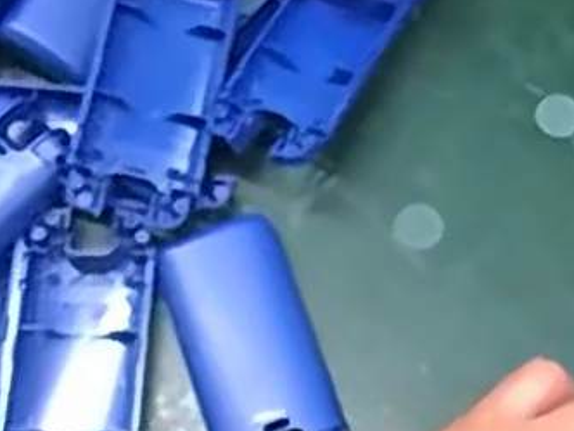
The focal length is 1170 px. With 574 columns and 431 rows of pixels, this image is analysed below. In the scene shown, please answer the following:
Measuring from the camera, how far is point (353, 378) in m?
0.41

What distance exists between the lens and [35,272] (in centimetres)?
41.7

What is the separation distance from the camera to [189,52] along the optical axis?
0.43 metres

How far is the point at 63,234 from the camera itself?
1.377 ft

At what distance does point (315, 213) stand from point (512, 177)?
0.07m

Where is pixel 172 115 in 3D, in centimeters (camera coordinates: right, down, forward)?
(-4.1, -3.6, 42.2)

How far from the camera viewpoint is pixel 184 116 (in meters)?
0.42

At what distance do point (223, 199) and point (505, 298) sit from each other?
106 mm

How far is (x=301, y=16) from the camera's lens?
0.43 m

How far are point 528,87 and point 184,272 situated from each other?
0.481 feet

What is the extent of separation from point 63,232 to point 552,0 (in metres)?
0.20

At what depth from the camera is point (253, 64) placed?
1.393ft

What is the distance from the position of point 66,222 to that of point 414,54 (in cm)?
14.3

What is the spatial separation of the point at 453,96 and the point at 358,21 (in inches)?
1.82

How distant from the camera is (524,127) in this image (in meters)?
0.43

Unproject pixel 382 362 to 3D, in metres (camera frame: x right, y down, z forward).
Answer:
(0.034, 0.051, 0.408)

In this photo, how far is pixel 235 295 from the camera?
1.316ft

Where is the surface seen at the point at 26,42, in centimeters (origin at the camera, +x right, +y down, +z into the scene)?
(-9.5, -6.4, 43.6)
